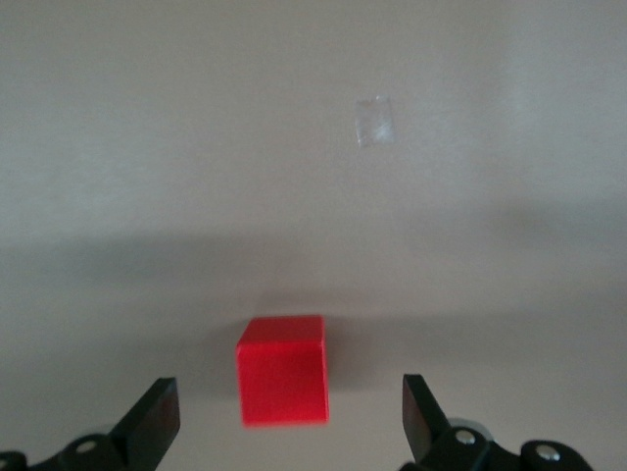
How much left-right adjustment before the fingers are lined up with the red block?
left by 0.9 centimeters
Is the red block beyond where the jaws end up after a 1.8 centimeters advance along their pointing direction?
a) No
b) Yes
b
